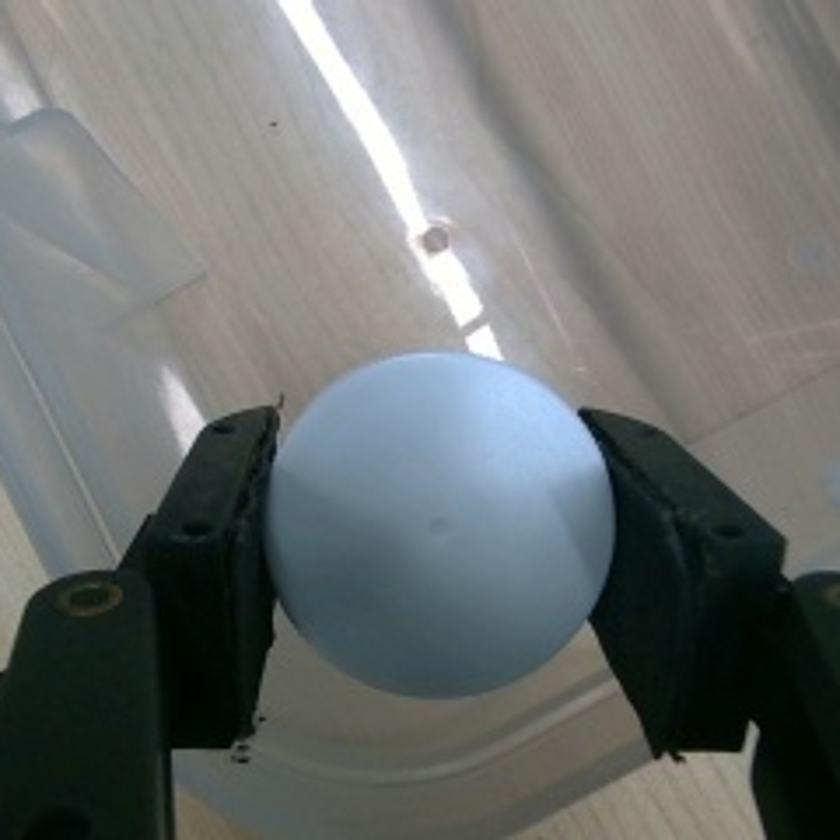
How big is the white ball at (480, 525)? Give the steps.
Real size ≈ 3.9 cm
Edges: (267, 525), (614, 525)
Size in the image = 614 - 267 = 347 px
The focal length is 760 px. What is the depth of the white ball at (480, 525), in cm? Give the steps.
Depth = focal length · real size / size in the image = 760 · 3.9 / 347 = 8.5 cm
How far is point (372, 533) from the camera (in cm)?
8.4
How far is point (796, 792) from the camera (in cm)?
6.4
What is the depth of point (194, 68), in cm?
18.6
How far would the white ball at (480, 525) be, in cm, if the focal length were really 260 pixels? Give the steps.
Depth = focal length · real size / size in the image = 260 · 3.9 / 347 = 2.9 cm
